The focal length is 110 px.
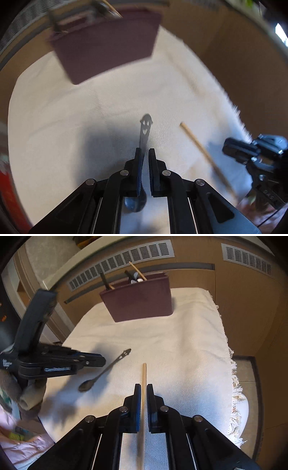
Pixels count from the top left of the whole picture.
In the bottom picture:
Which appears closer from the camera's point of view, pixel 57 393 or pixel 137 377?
pixel 137 377

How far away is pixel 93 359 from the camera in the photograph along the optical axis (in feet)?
0.551

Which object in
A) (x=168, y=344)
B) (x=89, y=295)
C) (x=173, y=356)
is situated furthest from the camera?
(x=89, y=295)

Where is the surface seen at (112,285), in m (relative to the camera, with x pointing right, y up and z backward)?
(-0.096, 0.228, -0.282)

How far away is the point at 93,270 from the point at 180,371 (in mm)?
566

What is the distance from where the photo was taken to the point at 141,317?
28.9cm

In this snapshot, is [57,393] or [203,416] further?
[57,393]

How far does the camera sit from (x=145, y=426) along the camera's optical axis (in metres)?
0.130

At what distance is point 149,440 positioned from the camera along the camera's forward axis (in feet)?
0.387

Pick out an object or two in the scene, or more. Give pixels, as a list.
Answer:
- wooden stick [143, 398]

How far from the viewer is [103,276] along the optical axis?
0.795ft

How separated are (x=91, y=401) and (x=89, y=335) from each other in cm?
22.5

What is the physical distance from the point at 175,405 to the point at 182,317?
0.655 feet

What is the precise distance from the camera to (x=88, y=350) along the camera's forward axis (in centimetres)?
27.4

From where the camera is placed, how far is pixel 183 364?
0.560ft

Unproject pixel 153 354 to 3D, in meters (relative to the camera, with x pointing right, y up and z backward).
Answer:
(0.018, 0.007, -0.204)

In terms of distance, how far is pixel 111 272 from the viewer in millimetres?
371

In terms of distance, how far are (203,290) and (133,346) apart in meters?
0.340
